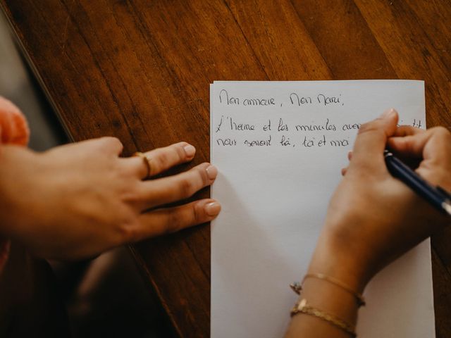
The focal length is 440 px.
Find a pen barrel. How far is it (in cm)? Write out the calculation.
Pixel: (414, 182)
Edges: (385, 158), (443, 210)
Apparent size = sqrt((443 - 385)^2 + (210 - 158)^2) = 78 px
Physical size ≈ 6.8 cm
Distance from the camera = focal length * physical size / apparent size = 440 * 6.8 / 78 = 38.4 cm
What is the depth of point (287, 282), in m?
0.451
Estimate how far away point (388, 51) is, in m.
0.475
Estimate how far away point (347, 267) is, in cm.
40.1
